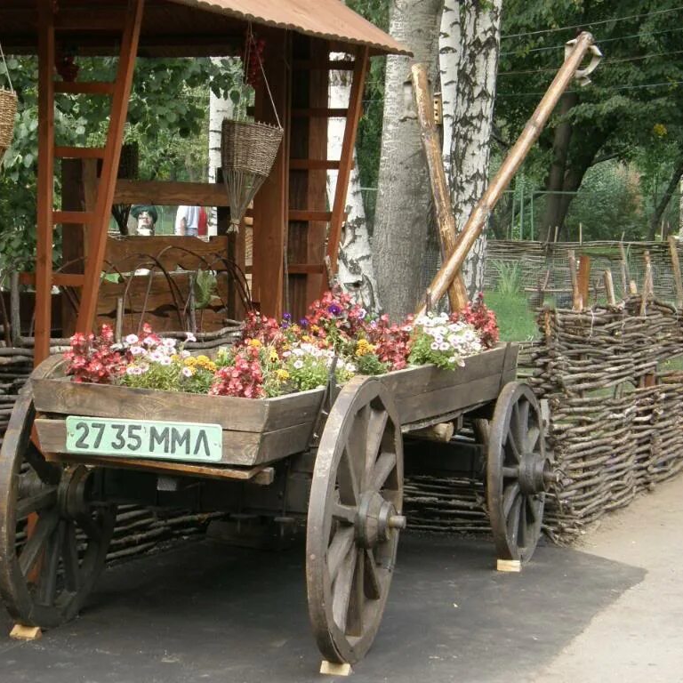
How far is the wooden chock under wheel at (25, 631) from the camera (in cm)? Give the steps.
Edge pixels: (10, 630), (41, 635)
True span ≈ 13.3 cm
Apparent span = √((41 − 10)² + (635 − 630)²) = 31 px
Focal length ≈ 1330 px
Depth = focal length × true span ÷ apparent span = 1330 × 13.3 ÷ 31 = 570.6 cm
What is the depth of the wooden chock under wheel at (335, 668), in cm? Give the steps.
Edge pixels: (320, 666), (351, 671)
True span ≈ 12.6 cm
Apparent span = √((351 − 320)² + (671 − 666)²) = 31 px
Depth = focal length × true span ÷ apparent span = 1330 × 12.6 ÷ 31 = 540.6 cm
